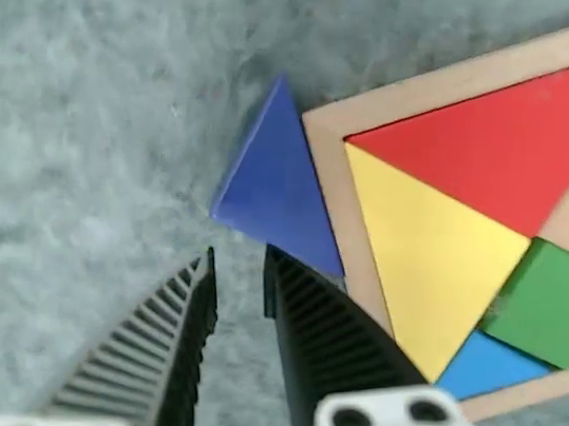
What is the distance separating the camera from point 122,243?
0.151 m

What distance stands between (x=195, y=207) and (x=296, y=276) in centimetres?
4.9

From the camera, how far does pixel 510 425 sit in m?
0.183

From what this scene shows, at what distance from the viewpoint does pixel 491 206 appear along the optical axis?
14.8 centimetres

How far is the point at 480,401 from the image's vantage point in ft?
0.559

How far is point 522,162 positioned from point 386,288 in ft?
0.178

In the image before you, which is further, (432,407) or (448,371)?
(448,371)

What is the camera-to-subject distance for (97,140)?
14.5 centimetres

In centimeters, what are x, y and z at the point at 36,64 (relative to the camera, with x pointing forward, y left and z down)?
(13.5, 7.2, -4.3)

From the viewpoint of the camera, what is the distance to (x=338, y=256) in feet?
0.498

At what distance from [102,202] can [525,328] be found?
0.460ft

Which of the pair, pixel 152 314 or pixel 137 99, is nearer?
pixel 152 314

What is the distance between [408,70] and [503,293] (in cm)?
7.7

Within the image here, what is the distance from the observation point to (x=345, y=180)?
0.472ft

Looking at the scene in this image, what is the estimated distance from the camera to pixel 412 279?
0.509 ft

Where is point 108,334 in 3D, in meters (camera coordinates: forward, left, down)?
(0.093, 0.034, 0.024)

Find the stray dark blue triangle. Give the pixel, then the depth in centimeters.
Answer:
(273, 177), 14.0 centimeters
